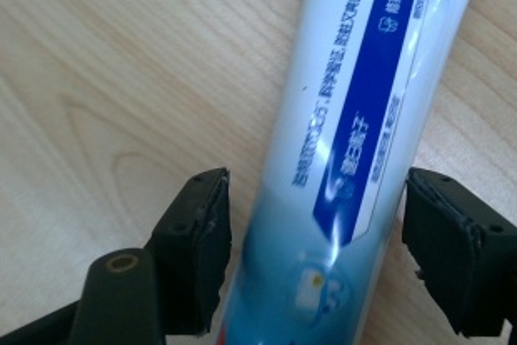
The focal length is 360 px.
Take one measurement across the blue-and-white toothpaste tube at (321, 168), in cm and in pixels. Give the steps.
True size ≈ 3.2 cm
Edges: (269, 155), (403, 190)
Size in the image = sqrt((403 - 269)^2 + (190 - 155)^2) = 138 px
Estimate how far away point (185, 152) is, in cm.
12.8
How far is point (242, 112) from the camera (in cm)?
12.7
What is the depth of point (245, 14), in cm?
13.1
